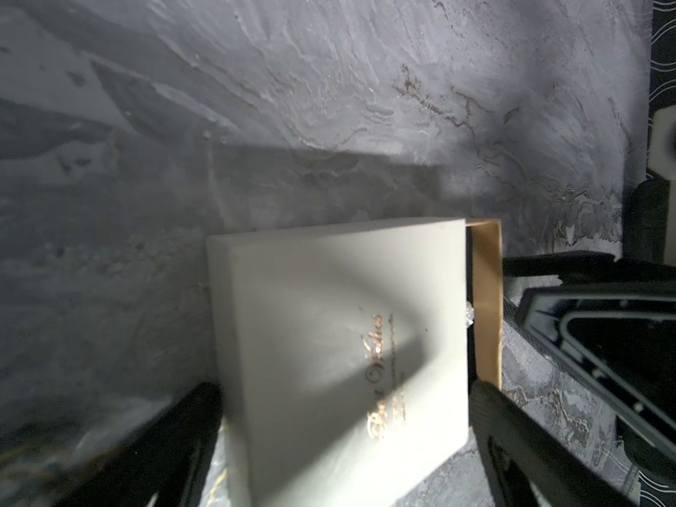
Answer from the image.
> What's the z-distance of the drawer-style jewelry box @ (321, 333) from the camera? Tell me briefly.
The depth of the drawer-style jewelry box @ (321, 333) is 8.3 cm.
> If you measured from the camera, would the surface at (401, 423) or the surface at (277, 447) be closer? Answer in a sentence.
Between the surface at (401, 423) and the surface at (277, 447), the lens is nearest to the surface at (277, 447).
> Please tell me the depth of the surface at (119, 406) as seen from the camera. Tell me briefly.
The surface at (119, 406) is at a depth of 8.7 cm.
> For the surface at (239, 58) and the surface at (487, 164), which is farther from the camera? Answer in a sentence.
When the surface at (239, 58) and the surface at (487, 164) are compared by camera distance, the farther is the surface at (487, 164).
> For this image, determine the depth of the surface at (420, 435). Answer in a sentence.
The z-distance from the camera to the surface at (420, 435) is 10.6 cm.
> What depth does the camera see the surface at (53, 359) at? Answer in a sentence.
From the lens, the surface at (53, 359) is about 7.8 cm away.
